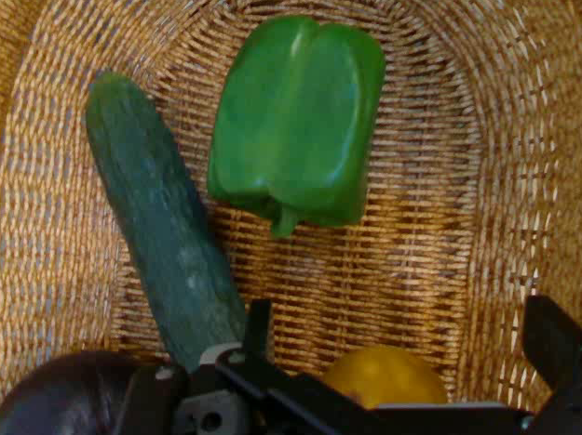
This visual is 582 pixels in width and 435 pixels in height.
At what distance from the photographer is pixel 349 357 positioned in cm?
23.2

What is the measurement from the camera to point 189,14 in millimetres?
280

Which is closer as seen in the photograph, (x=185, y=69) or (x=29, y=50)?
(x=29, y=50)

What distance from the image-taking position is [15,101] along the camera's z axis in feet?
0.841

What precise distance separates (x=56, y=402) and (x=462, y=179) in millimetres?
195

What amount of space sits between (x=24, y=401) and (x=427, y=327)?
0.173 meters

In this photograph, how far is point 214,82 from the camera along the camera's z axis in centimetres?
28.2

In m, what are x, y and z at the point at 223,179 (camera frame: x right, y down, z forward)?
(-0.026, -0.015, 0.216)

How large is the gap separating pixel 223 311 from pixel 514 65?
15.9 centimetres

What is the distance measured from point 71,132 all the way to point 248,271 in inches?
4.36

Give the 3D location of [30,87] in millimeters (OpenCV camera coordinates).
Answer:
(-119, -60, 260)

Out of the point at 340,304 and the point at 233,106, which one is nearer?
the point at 233,106

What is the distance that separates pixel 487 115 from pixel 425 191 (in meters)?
0.042

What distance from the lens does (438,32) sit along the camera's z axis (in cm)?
25.4

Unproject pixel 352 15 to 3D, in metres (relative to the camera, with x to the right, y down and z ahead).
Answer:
(0.029, -0.095, 0.266)

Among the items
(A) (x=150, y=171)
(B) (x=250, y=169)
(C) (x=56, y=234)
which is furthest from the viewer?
(C) (x=56, y=234)

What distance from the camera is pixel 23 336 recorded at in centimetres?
26.8

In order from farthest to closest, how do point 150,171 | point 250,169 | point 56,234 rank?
point 56,234, point 150,171, point 250,169

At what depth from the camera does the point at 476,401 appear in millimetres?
244

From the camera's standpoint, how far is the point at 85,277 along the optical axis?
285 millimetres

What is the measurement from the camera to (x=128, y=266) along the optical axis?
0.944 feet

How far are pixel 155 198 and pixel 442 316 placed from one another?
5.43 inches

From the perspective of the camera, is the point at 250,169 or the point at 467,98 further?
the point at 467,98
